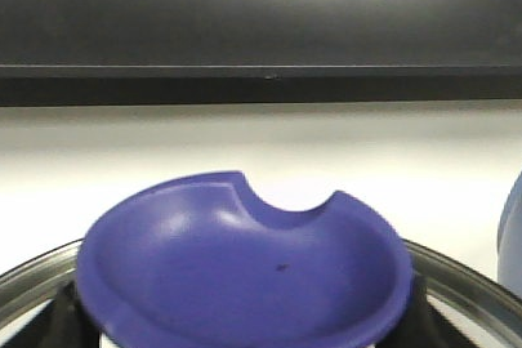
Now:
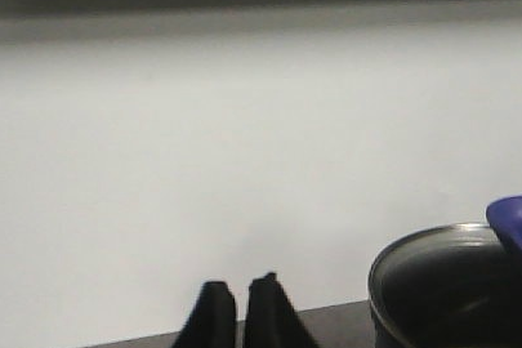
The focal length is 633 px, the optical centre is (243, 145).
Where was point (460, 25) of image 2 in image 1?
[506, 144]
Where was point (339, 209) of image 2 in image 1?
hidden
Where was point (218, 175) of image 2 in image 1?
hidden
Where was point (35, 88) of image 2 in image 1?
[10, 206]
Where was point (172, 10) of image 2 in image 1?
[176, 121]
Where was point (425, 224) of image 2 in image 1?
out of view
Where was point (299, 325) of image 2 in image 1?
on the gripper
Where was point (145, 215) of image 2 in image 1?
hidden
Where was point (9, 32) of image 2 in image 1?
out of view
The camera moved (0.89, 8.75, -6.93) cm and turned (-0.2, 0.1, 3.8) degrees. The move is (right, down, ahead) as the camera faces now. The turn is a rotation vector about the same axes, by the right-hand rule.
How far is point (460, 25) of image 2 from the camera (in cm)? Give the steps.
In image 1: (506, 144)
Lens distortion: small
Corrected for the turn = (506, 144) rotated by (0.2, -0.1, -3.8) degrees = (504, 124)
Shift in y = 124 - 25 = 99 px
Pixels from centre = 124 - 145 = -21 px
Depth = (focal length * move down - pixels from centre * move ahead) / shift = (633 * 8.75 - (-21) * (-6.93)) / 99 = (5538.75 - 145.53) / 99 = 5393.22 / 99 = 54.5 cm
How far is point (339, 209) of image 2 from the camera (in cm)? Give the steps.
In image 1: hidden, so can't triangulate
Depth ≈ 56.6 cm
